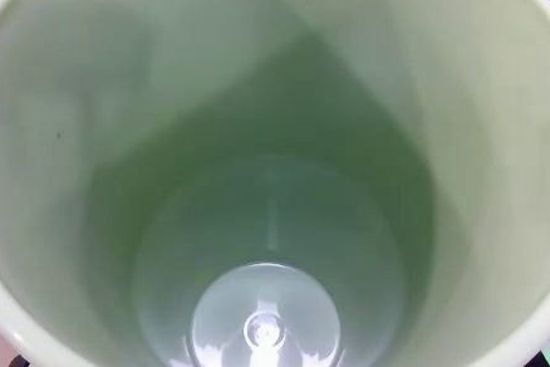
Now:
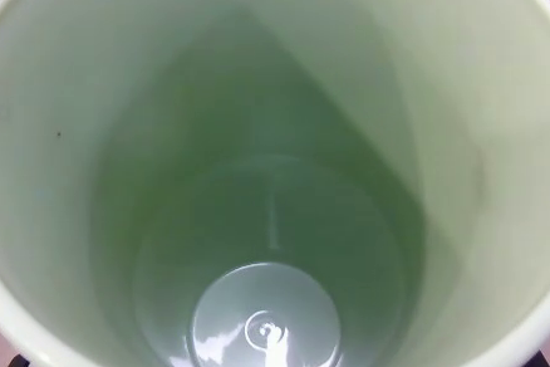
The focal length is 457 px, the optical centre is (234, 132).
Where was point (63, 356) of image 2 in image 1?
on the gripper
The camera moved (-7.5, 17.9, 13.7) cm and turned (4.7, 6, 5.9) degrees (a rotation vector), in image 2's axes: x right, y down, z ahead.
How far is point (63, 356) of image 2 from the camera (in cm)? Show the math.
Same point in image 1: it moves with the camera, so can't triangulate
Depth ≈ 5.5 cm
